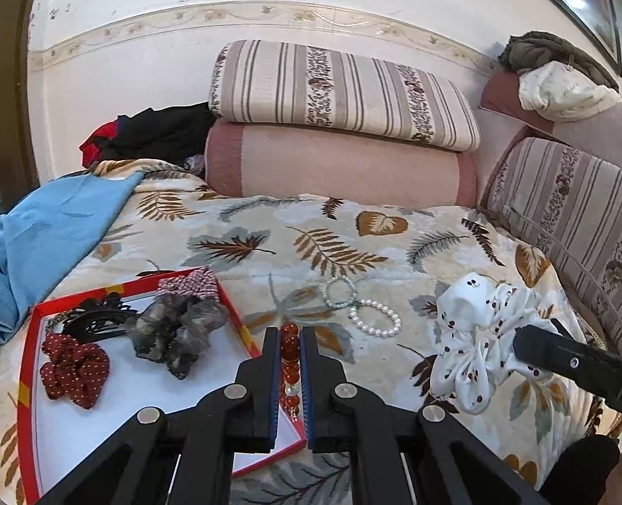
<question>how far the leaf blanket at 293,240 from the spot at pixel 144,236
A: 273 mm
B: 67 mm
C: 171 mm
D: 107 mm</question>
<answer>A</answer>
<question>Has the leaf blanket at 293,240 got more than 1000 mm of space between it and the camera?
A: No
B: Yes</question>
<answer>A</answer>
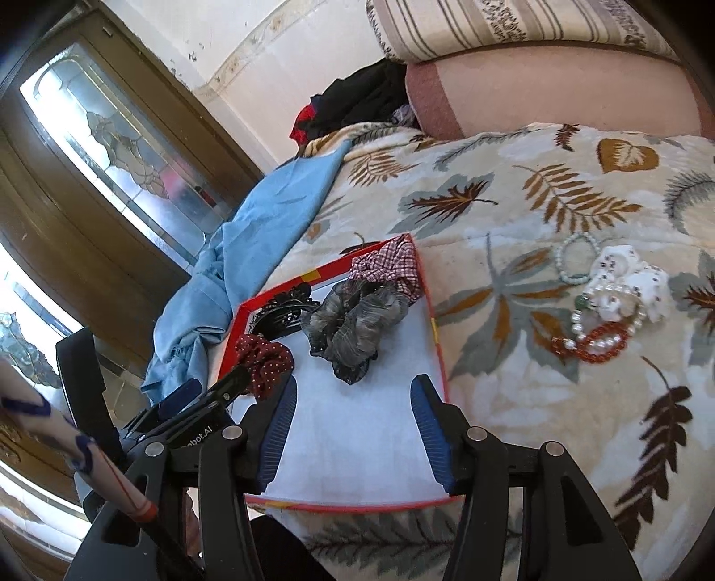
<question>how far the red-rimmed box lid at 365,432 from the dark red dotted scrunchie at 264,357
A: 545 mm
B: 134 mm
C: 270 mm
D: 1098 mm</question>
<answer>B</answer>
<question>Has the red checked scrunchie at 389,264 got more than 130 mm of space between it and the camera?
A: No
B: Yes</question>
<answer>B</answer>
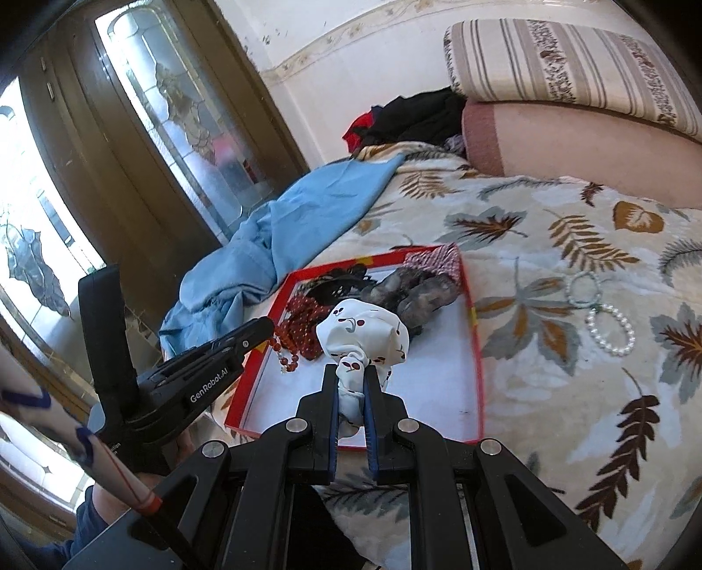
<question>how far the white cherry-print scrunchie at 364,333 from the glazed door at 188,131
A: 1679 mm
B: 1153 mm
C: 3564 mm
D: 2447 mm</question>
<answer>B</answer>
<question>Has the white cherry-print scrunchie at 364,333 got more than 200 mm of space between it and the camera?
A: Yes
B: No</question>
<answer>B</answer>
